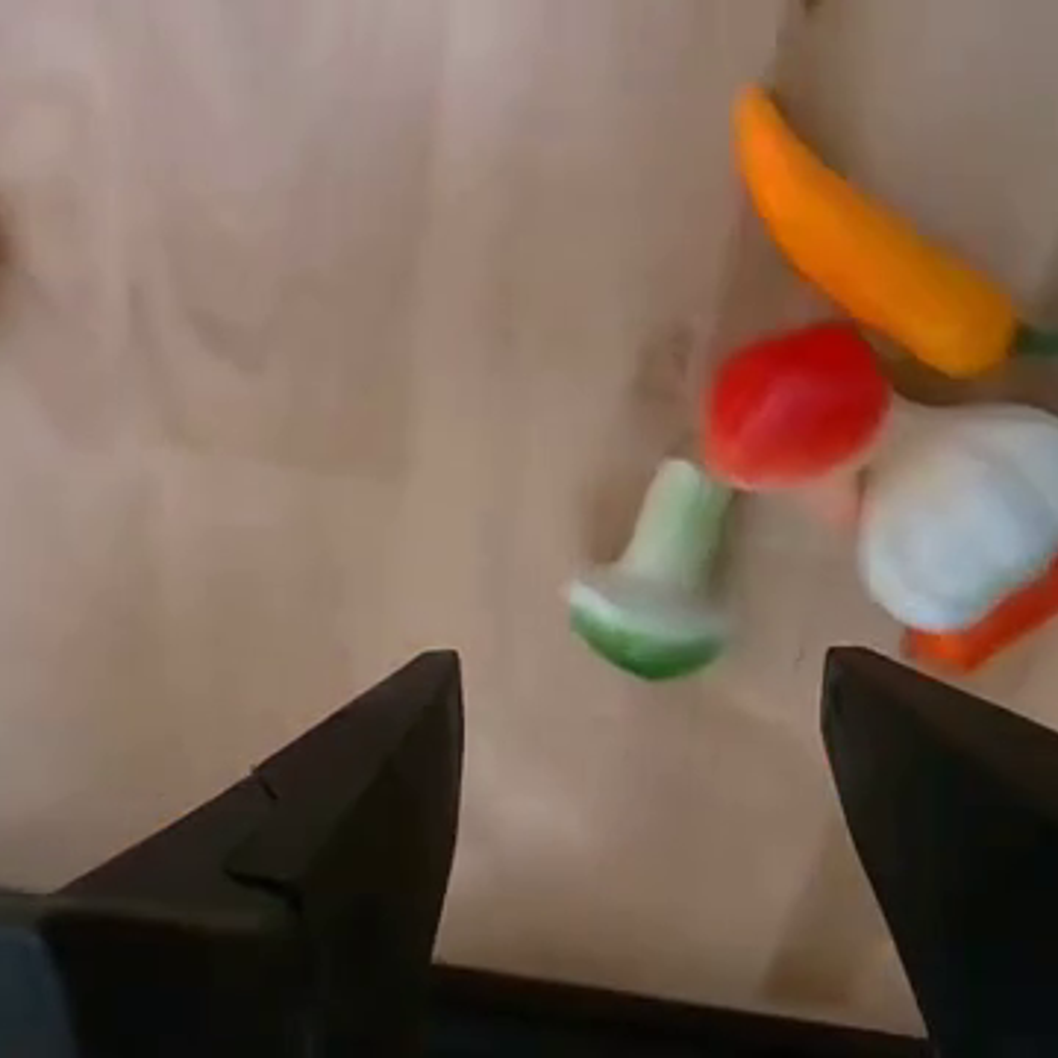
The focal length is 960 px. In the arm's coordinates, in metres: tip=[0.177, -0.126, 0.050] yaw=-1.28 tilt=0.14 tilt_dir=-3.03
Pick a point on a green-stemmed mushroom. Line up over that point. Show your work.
Green-stemmed mushroom: pixel (662, 589)
Going straight down, the gripper lands at: (618, 481)
Error right in the picture ≈ 0.007 m
Error up in the picture ≈ -0.011 m
Picture right, in the arm's axes = (cos(yaw), sin(yaw)) = (cos(-1.28), sin(-1.28)) = (0.287, -0.958)
Picture up, in the arm's axes = (-sin(yaw), cos(yaw)) = (0.958, 0.287)
Move = error right × picture right + error up × picture up = 0.007 × (0.287, -0.958) + (-0.011) × (0.958, 0.287) = (-0.009, -0.010) m
New position = tip + move = (0.177, -0.126) + (-0.009, -0.010) = (0.168, -0.136) m
Distance to move = √((-0.009)² + (-0.010)²) = 0.013 m
Already lined up (within 0.02 m)? 0.013 < 0.02, so yes
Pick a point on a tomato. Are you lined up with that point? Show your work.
Tomato: pixel (794, 404)
Going straight down, the gripper lands at: (618, 481)
Error right in the picture ≈ 0.023 m
Error up in the picture ≈ 0.022 m
Picture right, in the arm's axes = (cos(yaw), sin(yaw)) = (cos(-1.28), sin(-1.28)) = (0.287, -0.958)
Picture up, in the arm's axes = (-sin(yaw), cos(yaw)) = (0.958, 0.287)
Move = error right × picture right + error up × picture up = 0.023 × (0.287, -0.958) + 0.022 × (0.958, 0.287) = (0.028, -0.016) m
New position = tip + move = (0.177, -0.126) + (0.028, -0.016) = (0.205, -0.142) m
Distance to move = √(0.028² + (-0.016)²) = 0.032 m
Lined up (within 0.02 m)? 0.032 ≥ 0.02, so no
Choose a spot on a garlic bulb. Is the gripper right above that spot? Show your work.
Garlic bulb: pixel (977, 506)
Going straight down, the gripper lands at: (618, 481)
Error right in the picture ≈ 0.049 m
Error up in the picture ≈ 0.009 m (measured parallel to the ground, though from here the point appears below the landing spot)
Picture right, in the arm's axes = (cos(yaw), sin(yaw)) = (cos(-1.28), sin(-1.28)) = (0.287, -0.958)
Picture up, in the arm's axes = (-sin(yaw), cos(yaw)) = (0.958, 0.287)
Move = error right × picture right + error up × picture up = 0.049 × (0.287, -0.958) + 0.009 × (0.958, 0.287) = (0.023, -0.044) m
New position = tip + move = (0.177, -0.126) + (0.023, -0.044) = (0.200, -0.170) m
Distance to move = √(0.023² + (-0.044)²) = 0.050 m
Lined up (within 0.02 m)? 0.050 ≥ 0.02, so no
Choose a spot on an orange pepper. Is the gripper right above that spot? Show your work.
Orange pepper: pixel (868, 263)
Going straight down, the gripper lands at: (618, 481)
Error right in the picture ≈ 0.034 m
Error up in the picture ≈ 0.039 m
Picture right, in the arm's axes = (cos(yaw), sin(yaw)) = (cos(-1.28), sin(-1.28)) = (0.287, -0.958)
Picture up, in the arm's axes = (-sin(yaw), cos(yaw)) = (0.958, 0.287)
Move = error right × picture right + error up × picture up = 0.034 × (0.287, -0.958) + 0.039 × (0.958, 0.287) = (0.047, -0.021) m
New position = tip + move = (0.177, -0.126) + (0.047, -0.021) = (0.224, -0.147) m
Distance to move = √(0.047² + (-0.021)²) = 0.051 m
Lined up (within 0.02 m)? 0.051 ≥ 0.02, so no
